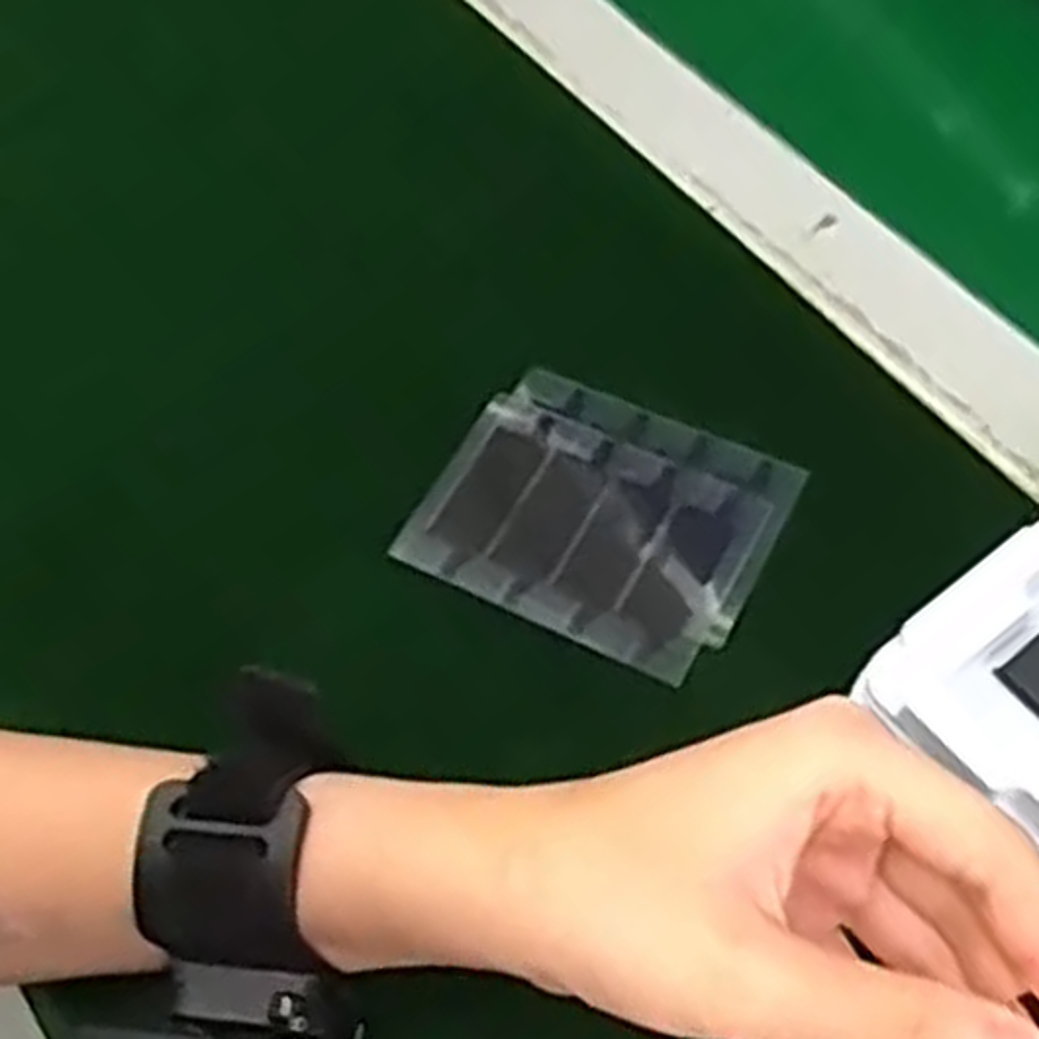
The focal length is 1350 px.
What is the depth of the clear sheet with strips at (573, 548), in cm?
39.5
